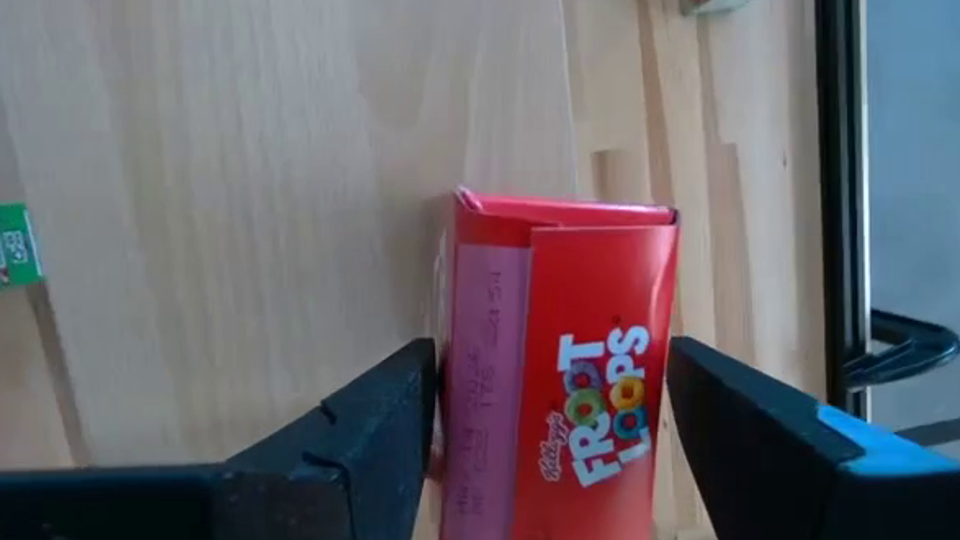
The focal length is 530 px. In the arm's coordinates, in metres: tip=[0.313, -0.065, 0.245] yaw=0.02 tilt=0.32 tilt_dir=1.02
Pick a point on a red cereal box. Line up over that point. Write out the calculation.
Red cereal box: pixel (558, 385)
Where the gripper would land: (561, 360)
Error right in the image ≈ -0.005 m
Error up in the image ≈ 0.000 m
Image right, in the arm's axes = (cos(yaw), sin(yaw)) = (cos(0.02), sin(0.02)) = (1.000, 0.020)
Image up, in the arm's axes = (-sin(yaw), cos(yaw)) = (-0.020, 1.000)
Move = error right × image right + error up × image up = -0.005 × (1.000, 0.020) + 0.000 × (-0.020, 1.000) = (-0.005, 0.000) m
New position = tip + move = (0.313, -0.065) + (-0.005, 0.000) = (0.308, -0.065) m
Length of the move = √((-0.005)² + 0.000²) = 0.005 m
Lined up before moving (within 0.02 m)? 0.005 < 0.02, so yes
